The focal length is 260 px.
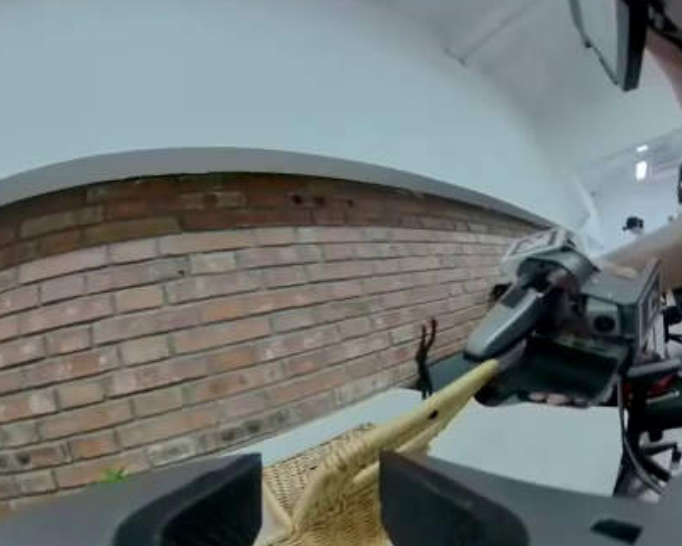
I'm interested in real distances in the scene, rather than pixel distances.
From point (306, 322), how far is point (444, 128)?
44.66 inches

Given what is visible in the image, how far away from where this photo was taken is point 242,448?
18.35 inches

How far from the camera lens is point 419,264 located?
984 mm

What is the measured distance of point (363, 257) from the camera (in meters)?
0.842

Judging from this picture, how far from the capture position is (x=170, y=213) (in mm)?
571

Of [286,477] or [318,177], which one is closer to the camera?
[286,477]

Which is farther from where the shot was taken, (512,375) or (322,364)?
(322,364)

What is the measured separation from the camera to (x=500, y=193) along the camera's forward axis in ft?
4.444

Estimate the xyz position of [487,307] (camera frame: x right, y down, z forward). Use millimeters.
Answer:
(724, 144, 1188)

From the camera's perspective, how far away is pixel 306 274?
28.01 inches

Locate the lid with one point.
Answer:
[429, 419]

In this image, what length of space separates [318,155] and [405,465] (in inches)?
28.44

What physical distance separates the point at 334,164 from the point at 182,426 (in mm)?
774

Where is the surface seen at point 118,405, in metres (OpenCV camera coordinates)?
(-0.461, 0.252, 0.369)

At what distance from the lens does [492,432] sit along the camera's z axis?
15.43 inches

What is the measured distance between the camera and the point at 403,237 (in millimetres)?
986

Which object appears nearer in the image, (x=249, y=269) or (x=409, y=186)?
(x=249, y=269)

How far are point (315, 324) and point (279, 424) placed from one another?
0.908 ft
